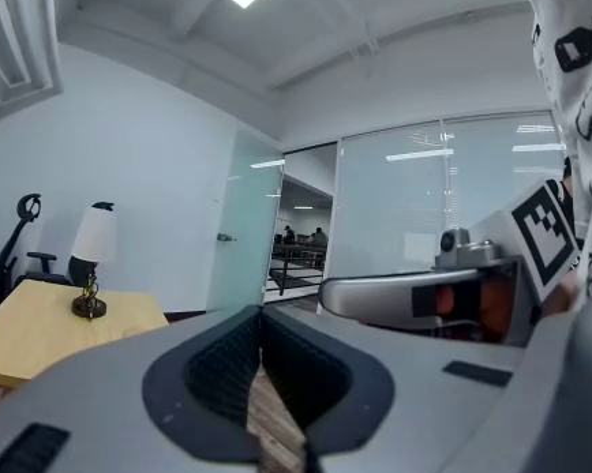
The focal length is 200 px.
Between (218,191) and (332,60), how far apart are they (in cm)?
227.1

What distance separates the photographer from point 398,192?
72.26 inches

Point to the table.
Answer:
(38, 326)

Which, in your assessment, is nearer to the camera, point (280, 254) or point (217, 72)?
point (217, 72)

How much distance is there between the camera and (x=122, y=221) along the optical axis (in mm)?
1396

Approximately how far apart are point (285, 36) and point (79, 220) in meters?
2.97

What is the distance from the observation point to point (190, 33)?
5.120 feet

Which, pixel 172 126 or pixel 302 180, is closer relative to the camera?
pixel 172 126

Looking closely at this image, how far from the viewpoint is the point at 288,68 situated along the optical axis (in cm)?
219.9

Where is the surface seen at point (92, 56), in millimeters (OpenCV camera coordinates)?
(-1800, -1632, 850)

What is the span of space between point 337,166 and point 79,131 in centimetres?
257.3

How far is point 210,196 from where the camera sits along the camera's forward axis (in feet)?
6.74

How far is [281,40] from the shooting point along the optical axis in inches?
73.28

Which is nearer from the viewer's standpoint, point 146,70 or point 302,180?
point 146,70

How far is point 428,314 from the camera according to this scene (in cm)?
12.2

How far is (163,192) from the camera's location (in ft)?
5.43

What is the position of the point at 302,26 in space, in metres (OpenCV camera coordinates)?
(0.201, -2.360, 1.666)

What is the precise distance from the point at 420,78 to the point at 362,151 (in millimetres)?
1035
